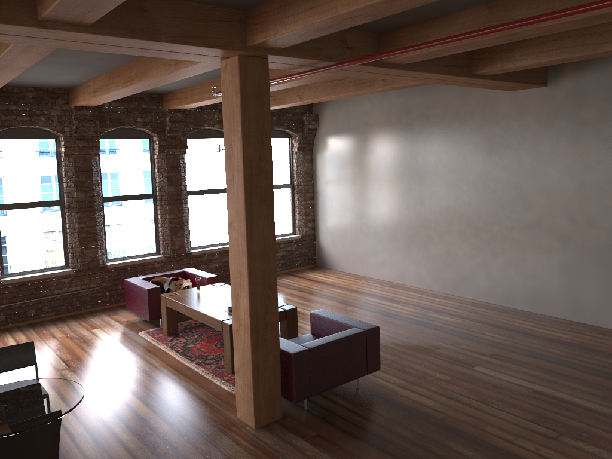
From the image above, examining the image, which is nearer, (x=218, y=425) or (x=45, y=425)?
(x=45, y=425)

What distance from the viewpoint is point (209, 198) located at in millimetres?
9622

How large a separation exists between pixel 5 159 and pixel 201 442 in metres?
5.43

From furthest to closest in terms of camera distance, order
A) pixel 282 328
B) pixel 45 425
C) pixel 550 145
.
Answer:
pixel 550 145
pixel 282 328
pixel 45 425

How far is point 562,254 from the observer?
7.01 meters

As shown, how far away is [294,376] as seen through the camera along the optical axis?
4530 millimetres

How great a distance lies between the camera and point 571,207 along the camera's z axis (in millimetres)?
6868

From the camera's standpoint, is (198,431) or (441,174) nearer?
(198,431)

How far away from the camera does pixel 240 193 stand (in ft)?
14.1

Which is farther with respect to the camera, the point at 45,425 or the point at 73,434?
the point at 73,434

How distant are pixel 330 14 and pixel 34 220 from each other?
20.7ft

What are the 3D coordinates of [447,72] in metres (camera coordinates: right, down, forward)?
(1.50, -1.41, 5.63)

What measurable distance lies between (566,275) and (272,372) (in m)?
4.49

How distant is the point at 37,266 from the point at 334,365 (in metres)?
5.27

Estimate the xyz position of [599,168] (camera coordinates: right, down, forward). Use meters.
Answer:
(3.64, -0.45, 6.56)

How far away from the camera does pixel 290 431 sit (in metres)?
4.40

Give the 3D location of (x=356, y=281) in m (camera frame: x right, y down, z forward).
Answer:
(0.92, 1.38, 9.60)

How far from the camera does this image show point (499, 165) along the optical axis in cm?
762

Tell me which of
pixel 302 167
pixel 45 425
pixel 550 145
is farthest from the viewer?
pixel 302 167

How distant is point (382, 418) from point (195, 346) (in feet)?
8.96

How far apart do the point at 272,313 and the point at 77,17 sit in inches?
105

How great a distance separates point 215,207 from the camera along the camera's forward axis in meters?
9.70

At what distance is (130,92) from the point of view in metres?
6.44
